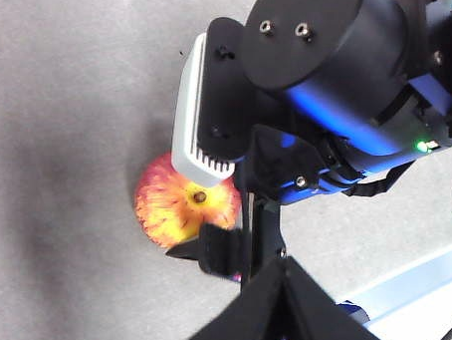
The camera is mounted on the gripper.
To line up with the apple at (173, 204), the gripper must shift left.
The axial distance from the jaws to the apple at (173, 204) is 0.174 m.
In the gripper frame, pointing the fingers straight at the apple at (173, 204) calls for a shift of 0.074 m left and 0.051 m down.
